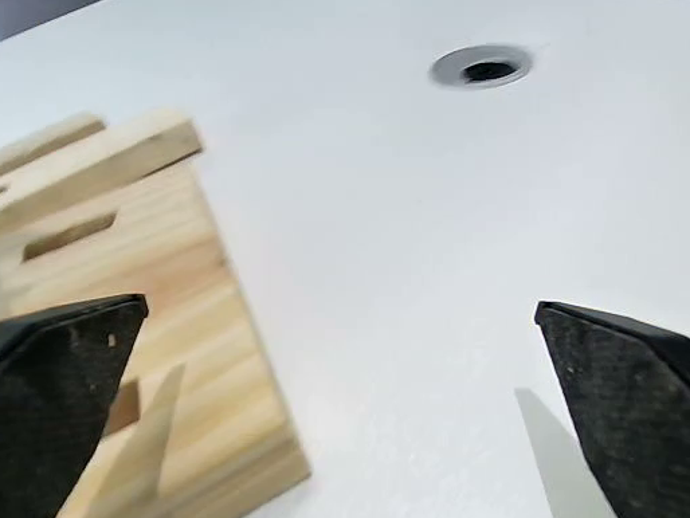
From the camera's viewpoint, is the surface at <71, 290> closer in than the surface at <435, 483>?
no
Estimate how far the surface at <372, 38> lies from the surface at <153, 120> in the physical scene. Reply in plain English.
Straight line: 178 millimeters.
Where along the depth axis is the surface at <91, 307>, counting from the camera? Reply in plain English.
81 millimeters.
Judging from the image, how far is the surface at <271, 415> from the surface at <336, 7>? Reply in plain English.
402 millimeters or so.
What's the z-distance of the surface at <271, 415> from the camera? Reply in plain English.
It's 90 millimeters away.
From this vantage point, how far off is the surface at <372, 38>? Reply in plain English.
Its depth is about 318 millimeters.
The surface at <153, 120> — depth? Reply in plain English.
Around 231 millimeters.
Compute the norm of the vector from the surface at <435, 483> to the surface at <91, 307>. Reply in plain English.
Somewhere around 87 millimeters.
